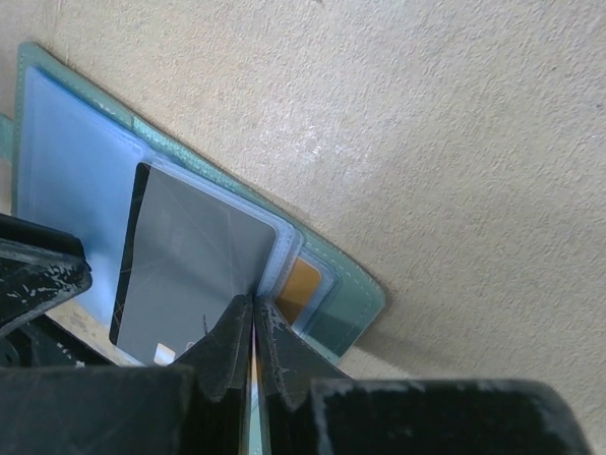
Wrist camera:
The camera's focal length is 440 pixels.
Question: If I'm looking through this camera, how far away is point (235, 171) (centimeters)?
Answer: 14.0 centimeters

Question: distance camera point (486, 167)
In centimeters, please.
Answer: 10.9 centimeters

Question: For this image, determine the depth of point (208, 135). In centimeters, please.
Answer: 13.9 centimeters

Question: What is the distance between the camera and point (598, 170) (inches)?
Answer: 4.0 inches

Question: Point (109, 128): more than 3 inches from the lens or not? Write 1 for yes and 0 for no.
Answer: 1

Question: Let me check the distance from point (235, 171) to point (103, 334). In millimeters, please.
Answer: 128 millimeters

